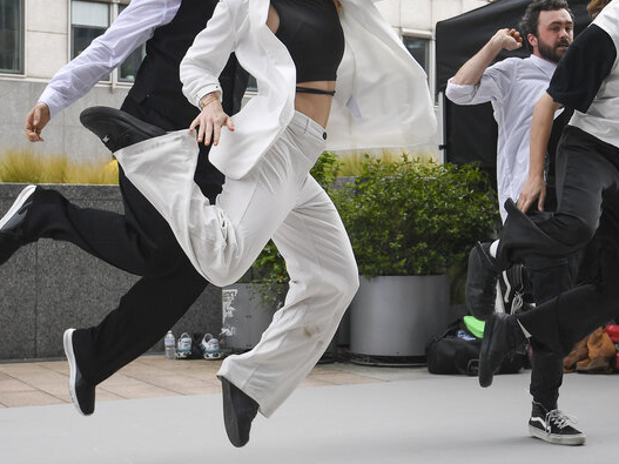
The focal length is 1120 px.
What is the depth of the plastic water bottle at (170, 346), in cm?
945.3
